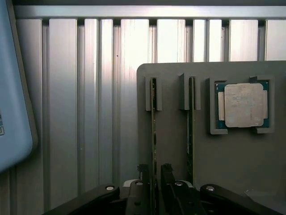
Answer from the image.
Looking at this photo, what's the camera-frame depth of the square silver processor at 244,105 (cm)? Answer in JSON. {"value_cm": 17.2}
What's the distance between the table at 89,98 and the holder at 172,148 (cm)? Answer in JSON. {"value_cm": 10.6}
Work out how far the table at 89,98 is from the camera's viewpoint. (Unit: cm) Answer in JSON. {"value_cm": 19.6}
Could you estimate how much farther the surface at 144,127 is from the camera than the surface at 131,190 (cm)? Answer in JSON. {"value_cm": 9.5}
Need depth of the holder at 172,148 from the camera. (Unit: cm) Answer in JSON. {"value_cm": 18.8}
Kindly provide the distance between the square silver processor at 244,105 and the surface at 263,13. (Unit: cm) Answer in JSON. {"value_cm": 10.8}
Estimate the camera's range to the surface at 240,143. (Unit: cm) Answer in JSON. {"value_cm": 18.6}
